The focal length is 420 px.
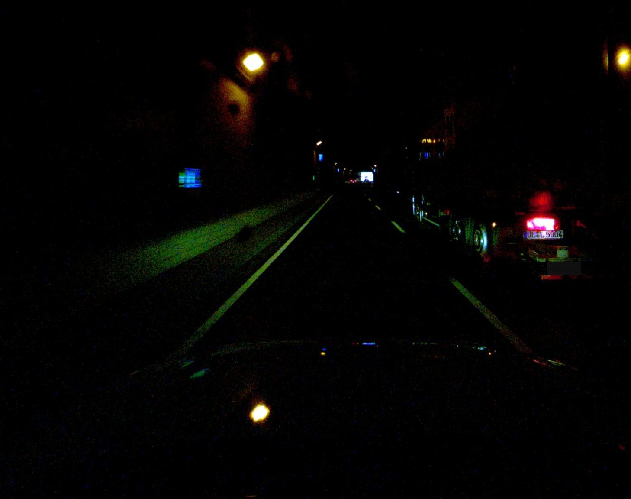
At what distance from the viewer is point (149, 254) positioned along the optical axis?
5928 mm

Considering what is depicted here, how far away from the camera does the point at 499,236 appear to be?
6.38 meters

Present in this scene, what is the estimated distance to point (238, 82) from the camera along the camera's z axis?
389 inches

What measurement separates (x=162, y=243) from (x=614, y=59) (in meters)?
5.79

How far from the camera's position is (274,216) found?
15.2 meters

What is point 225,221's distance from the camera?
9297 millimetres

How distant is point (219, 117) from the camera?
8499 millimetres

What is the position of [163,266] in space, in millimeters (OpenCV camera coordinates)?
(-2192, 219, 6370)

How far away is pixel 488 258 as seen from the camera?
22.5 feet

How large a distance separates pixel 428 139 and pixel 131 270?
7.87 metres

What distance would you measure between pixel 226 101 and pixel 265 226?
442 centimetres

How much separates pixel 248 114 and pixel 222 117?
235 centimetres

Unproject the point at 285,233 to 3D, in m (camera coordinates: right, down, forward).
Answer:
(-0.86, -0.45, 12.21)

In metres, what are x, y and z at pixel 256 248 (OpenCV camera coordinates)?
(-1.22, -0.02, 9.04)

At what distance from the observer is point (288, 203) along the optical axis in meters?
18.7

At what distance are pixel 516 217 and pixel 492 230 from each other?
3.01ft

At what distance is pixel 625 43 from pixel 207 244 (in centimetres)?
711

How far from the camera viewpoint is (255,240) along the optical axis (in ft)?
32.4
